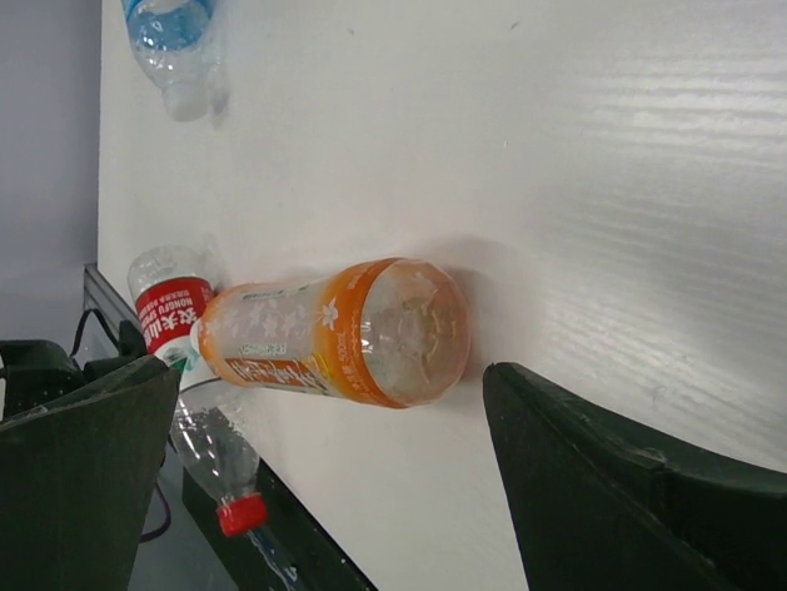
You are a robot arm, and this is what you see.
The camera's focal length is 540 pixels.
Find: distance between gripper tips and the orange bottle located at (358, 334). 2.6 inches.
